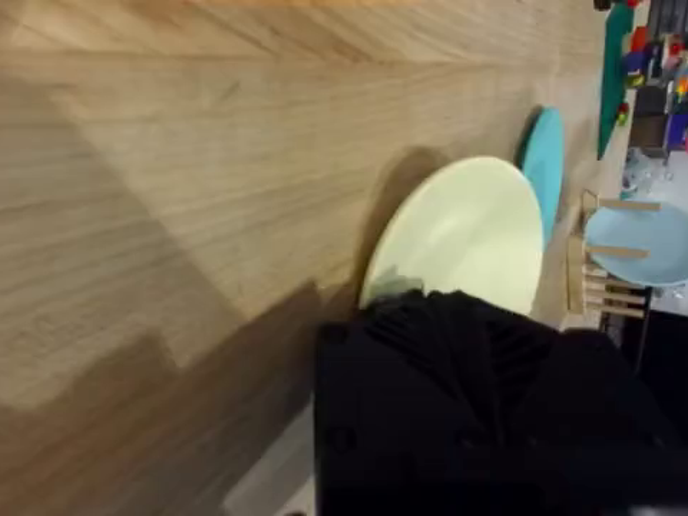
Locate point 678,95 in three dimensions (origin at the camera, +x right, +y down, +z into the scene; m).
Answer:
(0.342, -0.167, 0.566)

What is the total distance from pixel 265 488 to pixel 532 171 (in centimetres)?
28.4

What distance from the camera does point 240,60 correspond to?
0.407 feet

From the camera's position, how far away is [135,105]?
10.1cm

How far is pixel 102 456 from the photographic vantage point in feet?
0.349

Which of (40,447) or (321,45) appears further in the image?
(321,45)

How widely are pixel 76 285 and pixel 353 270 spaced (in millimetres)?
107

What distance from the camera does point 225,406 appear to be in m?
0.138

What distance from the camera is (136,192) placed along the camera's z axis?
0.104 meters

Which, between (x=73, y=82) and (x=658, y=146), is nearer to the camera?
(x=73, y=82)

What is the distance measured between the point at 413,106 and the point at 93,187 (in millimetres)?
141

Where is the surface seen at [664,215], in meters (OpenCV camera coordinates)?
(0.332, -0.044, 0.572)

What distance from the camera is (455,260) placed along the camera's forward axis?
21.8cm

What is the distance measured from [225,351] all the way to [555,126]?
33.4 cm

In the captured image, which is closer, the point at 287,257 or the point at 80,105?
the point at 80,105

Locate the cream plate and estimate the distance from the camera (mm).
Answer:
(465, 235), 217 mm

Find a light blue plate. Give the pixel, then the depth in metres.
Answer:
[651, 247], 0.553 metres

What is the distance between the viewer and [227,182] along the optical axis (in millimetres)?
126

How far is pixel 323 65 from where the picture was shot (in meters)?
0.152
